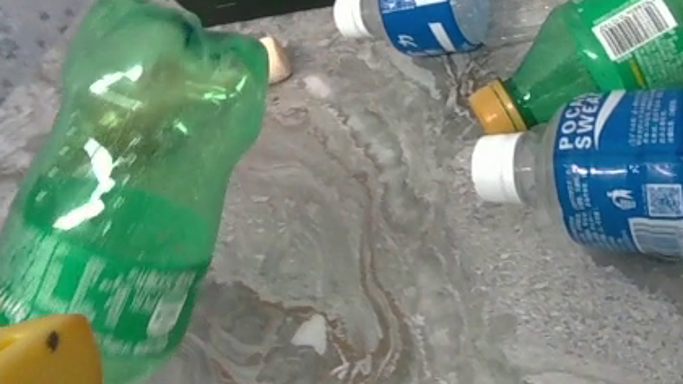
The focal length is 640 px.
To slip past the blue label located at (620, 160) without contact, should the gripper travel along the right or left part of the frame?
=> left
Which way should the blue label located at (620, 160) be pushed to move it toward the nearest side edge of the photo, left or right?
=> right
